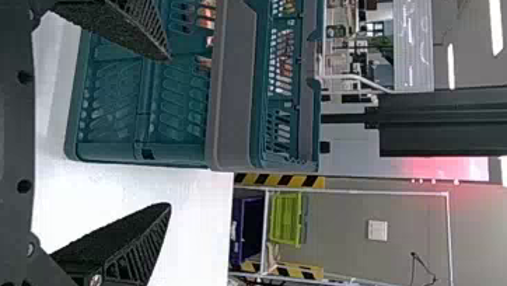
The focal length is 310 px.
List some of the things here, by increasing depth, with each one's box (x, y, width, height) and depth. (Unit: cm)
1. yellow-green plastic crate: [269, 193, 36, 55], 195.4 cm
2. dark blue plastic crate: [230, 196, 35, 70], 199.9 cm
3. white wall switch: [368, 220, 20, 21], 211.0 cm

